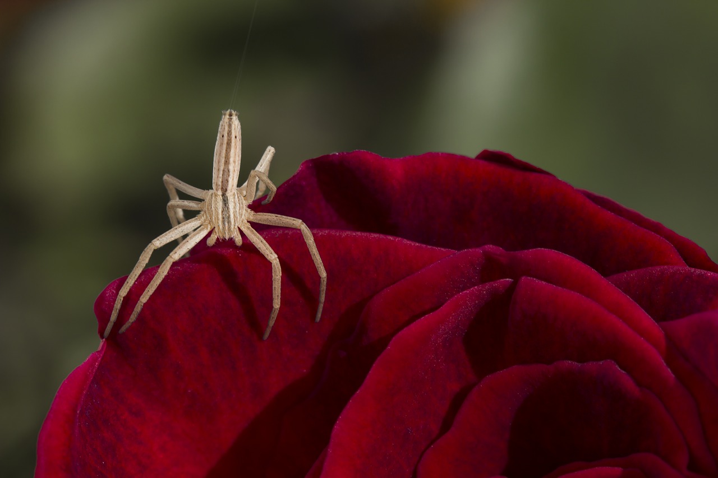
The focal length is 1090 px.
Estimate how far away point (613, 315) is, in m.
0.048
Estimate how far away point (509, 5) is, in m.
0.090
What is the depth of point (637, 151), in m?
0.087
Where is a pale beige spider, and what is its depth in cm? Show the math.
Position in the image: (220, 219)
Edges: (104, 336), (272, 155)
Apparent size = sqrt((272 - 104)^2 + (336 - 155)^2) = 247 px
Real size: about 1.6 cm
Distance = focal length * real size / apparent size = 1090 * 1.6 / 247 = 7.1 cm
